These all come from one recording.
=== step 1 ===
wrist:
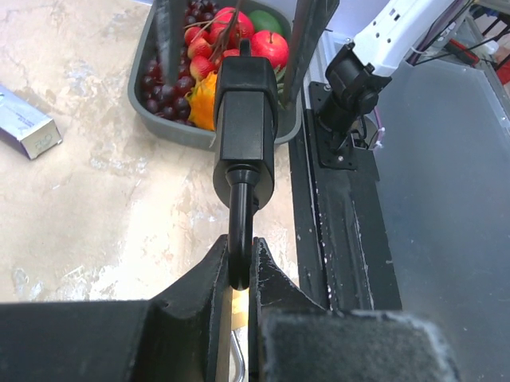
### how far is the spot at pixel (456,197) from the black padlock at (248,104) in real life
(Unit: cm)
about 58.7 cm

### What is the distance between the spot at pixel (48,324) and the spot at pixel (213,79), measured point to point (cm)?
about 42.1 cm

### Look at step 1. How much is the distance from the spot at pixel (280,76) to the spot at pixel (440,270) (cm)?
about 40.3 cm

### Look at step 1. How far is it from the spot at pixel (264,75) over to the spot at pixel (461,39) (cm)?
about 100.8 cm

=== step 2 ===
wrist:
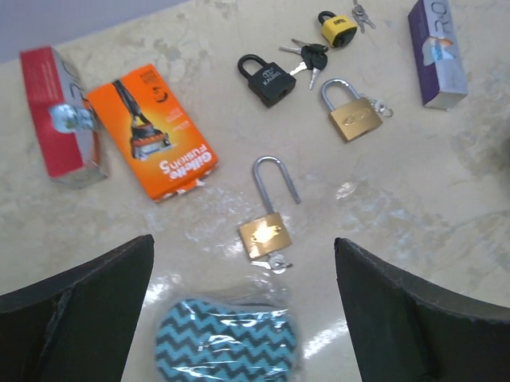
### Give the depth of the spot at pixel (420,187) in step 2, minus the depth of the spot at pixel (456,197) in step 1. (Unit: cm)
-12.1 cm

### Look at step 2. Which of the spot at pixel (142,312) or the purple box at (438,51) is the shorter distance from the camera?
the spot at pixel (142,312)

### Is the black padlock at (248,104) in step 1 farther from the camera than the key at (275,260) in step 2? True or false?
false

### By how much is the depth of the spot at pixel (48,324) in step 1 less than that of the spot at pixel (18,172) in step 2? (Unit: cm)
36.3 cm

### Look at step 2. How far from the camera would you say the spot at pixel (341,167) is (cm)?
about 44.7 cm

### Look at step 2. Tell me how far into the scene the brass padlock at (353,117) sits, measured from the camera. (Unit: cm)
about 45.5 cm

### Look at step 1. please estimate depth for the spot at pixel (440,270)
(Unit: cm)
about 48.4 cm

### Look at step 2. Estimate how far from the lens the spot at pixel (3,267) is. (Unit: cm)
about 36.2 cm

